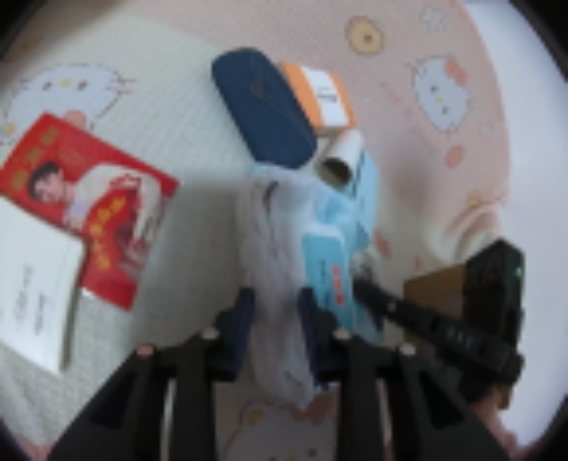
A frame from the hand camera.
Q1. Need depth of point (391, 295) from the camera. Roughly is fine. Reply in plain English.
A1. Approximately 15 cm.

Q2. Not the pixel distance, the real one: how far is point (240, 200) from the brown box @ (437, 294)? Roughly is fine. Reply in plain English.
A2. About 33 cm.

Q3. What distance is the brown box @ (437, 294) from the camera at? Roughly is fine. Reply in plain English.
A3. Close to 27 cm.

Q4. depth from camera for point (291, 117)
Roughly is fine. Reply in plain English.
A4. I'd say 17 cm.

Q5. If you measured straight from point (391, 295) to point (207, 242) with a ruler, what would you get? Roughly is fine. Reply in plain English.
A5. Estimated: 14 cm.

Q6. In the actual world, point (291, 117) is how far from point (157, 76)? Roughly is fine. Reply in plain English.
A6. Best guess: 14 cm.

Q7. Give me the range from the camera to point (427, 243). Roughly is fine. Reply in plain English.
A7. Around 48 cm.

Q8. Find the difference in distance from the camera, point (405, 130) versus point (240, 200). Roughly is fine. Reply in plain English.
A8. I'd say 17 cm.

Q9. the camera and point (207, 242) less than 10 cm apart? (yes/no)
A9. no

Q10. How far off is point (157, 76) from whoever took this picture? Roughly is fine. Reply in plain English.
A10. Approximately 14 cm.

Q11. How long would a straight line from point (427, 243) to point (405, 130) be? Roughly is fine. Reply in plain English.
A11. My estimate is 31 cm.

